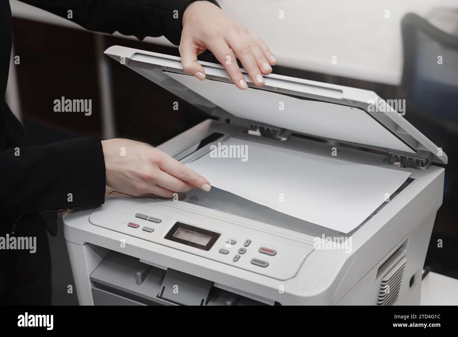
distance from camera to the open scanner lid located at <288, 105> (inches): 34.4
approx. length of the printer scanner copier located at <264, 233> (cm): 44.5
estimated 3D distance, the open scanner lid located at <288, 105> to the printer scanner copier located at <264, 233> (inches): 6.3
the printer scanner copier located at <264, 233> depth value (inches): 32.3
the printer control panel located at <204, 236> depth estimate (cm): 82.2
